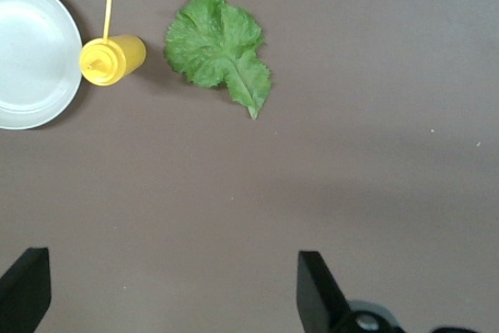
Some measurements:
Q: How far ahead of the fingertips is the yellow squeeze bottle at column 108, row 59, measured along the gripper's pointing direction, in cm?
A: 25.6cm in the pointing direction.
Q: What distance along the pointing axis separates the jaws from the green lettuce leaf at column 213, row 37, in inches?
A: Close to 15.3in.
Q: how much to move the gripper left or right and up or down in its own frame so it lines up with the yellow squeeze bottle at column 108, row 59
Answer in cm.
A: Shift 8.0cm left and 7.5cm up.
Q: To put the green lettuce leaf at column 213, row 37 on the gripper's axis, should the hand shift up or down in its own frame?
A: Shift up.
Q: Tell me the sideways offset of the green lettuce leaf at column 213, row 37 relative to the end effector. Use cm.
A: 2.6cm right, more or less.
